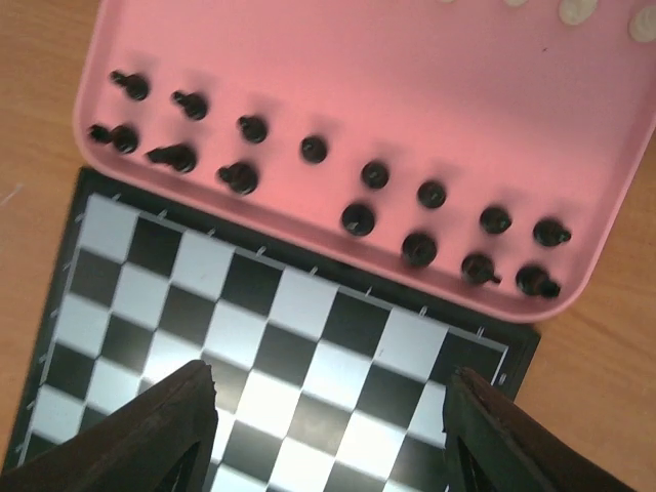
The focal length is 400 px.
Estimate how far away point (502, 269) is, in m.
0.222
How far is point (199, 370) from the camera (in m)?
0.085
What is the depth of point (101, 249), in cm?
24.2
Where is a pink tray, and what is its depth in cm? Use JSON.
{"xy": [520, 108], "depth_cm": 21.4}
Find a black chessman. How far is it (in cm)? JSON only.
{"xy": [124, 137], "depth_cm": 24.0}
